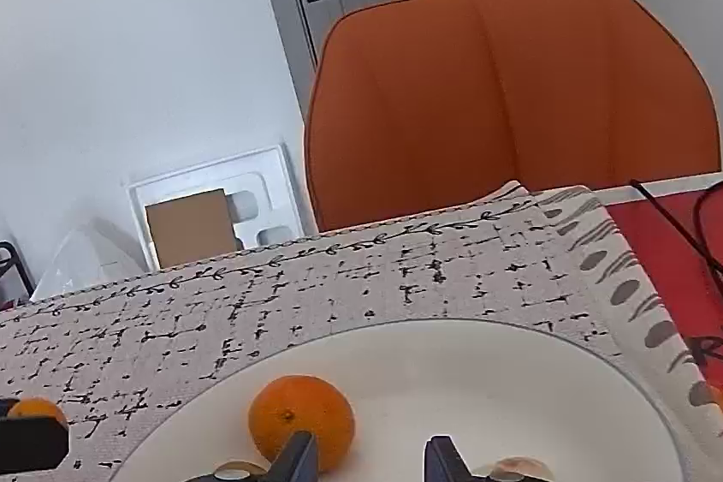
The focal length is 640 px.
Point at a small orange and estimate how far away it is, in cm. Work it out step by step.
Location: (295, 403)
Edge pixels: (249, 408), (354, 433)
Size in pixels = √((354 - 249)² + (433 - 408)²) = 108 px
True size ≈ 4.3 cm
Distance from the camera = focal length · true size / size in pixels = 640 · 4.3 / 108 = 25.5 cm
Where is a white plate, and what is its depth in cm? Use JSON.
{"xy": [500, 388], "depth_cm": 25.2}
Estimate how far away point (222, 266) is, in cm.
49.2
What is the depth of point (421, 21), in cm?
70.4
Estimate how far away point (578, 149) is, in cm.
71.4
